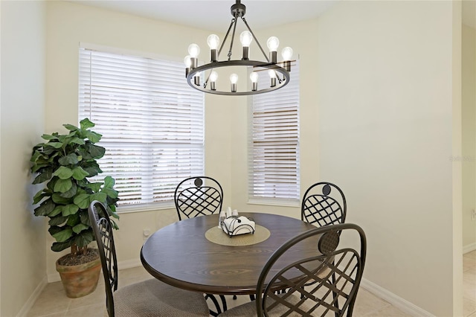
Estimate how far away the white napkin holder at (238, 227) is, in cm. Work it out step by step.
Endpoints: (221, 228), (255, 223)
Real size ≈ 24.1 cm
Apparent size = √((255 - 221)² + (228 - 223)²) = 34 px
Focal length ≈ 250 px
Distance from the camera = focal length · real size / apparent size = 250 · 24.1 / 34 = 177.2 cm
